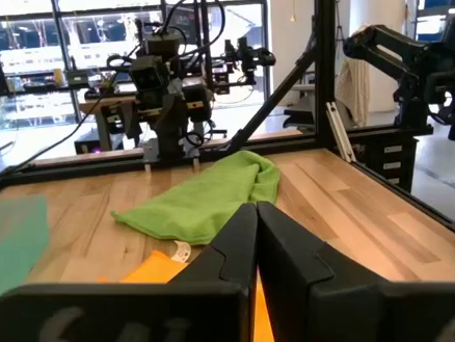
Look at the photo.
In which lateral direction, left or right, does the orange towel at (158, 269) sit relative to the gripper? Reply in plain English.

In this image, the orange towel at (158, 269) sits on the gripper's left.

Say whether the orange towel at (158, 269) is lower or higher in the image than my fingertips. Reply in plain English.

The orange towel at (158, 269) is lower in the image.

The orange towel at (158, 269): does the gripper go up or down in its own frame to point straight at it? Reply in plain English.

In the tool frame, pointing straight at the orange towel at (158, 269) requires the gripper to move down.

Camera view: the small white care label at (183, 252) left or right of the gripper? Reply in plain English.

From the hand's current position, the small white care label at (183, 252) is to the left.

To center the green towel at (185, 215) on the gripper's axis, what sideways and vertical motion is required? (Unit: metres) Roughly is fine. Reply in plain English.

To line the gripper up with the green towel at (185, 215) in its own frame, it should move 0.06 metres to the left and 0.19 metres down.

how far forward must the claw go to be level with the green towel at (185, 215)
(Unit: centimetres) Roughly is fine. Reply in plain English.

The axial distance from the jaws to the green towel at (185, 215) is 33 centimetres.

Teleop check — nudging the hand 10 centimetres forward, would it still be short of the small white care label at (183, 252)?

yes

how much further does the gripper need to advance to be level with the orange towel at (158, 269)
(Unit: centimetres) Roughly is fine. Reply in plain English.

Projected onto the approach axis, the distance from the fingertips to the orange towel at (158, 269) comes to 23 centimetres.

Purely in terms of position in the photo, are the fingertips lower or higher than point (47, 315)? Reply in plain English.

The fingertips are higher in the photo.

